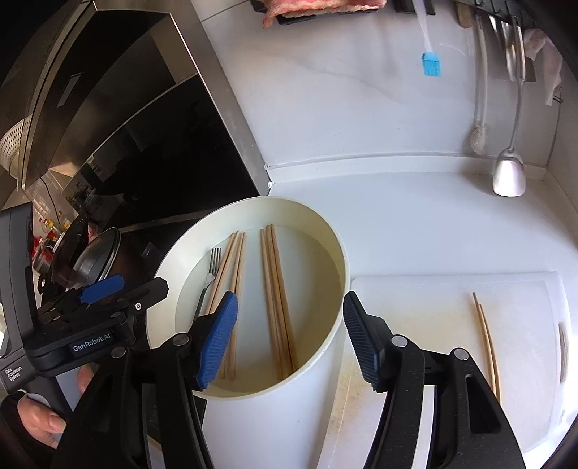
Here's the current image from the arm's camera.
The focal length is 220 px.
The range from the camera to the white round bowl near (325, 346) is 18.0 cm.
The front-to-back separation from the white cutting board near (426, 307) back to the metal fork near (211, 267) is 12.5 cm.
The range from the camera to pixel (335, 234) is 25.0 cm.
Pixel (119, 312) appears at a camera distance of 9.5 cm.
Pixel (216, 327) lies at roughly 8.7 cm from the camera.
Of pixel (344, 113) and pixel (338, 361), the camera is closer to pixel (338, 361).
